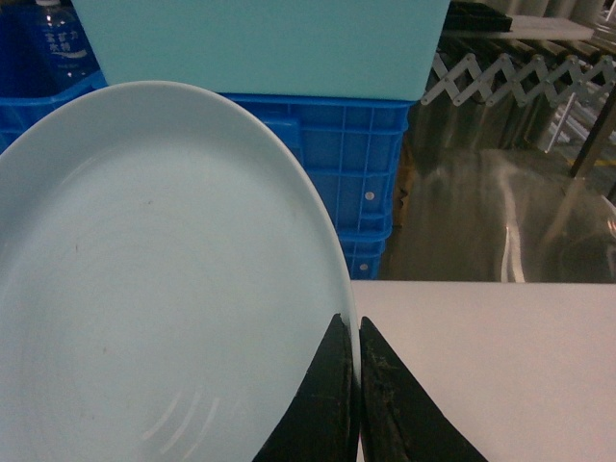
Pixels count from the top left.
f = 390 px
Q1. What's the camera depth reading for the surface at (202, 36)?
Options: 32.2 centimetres | 50.4 centimetres
A1. 32.2 centimetres

Q2. How long would a straight line from the surface at (14, 407) to the surface at (279, 247) be?
Options: 10.9 centimetres | 2.6 centimetres | 22.2 centimetres | 5.3 centimetres
A2. 10.9 centimetres

Q3. Is the gap between the camera and the surface at (472, 317) smaller than 20 centimetres?
Options: Yes | No
A3. No

Q4. Find the depth of the surface at (221, 374).
Options: 11.5 centimetres | 7.6 centimetres
A4. 11.5 centimetres

Q5. Need to know if the surface at (59, 354) is further from the camera than the surface at (279, 247).
Options: Yes | No
A5. Yes

